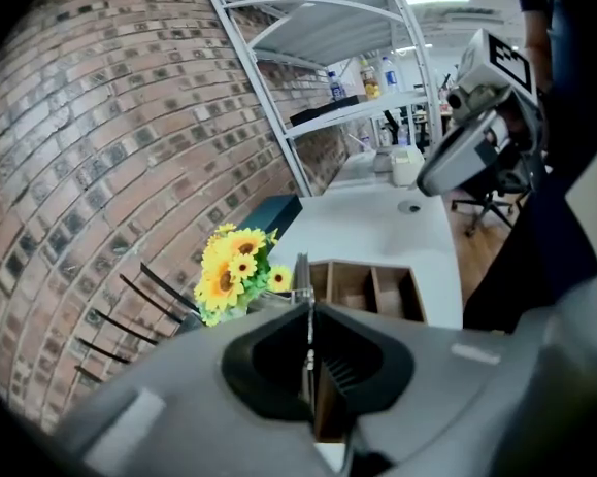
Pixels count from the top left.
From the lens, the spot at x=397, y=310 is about 207 mm away.
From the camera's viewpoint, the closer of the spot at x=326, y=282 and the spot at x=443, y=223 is the spot at x=326, y=282.
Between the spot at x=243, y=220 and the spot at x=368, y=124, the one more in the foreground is the spot at x=243, y=220.
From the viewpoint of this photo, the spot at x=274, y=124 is 530 mm away.
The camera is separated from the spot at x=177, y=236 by 365 mm.
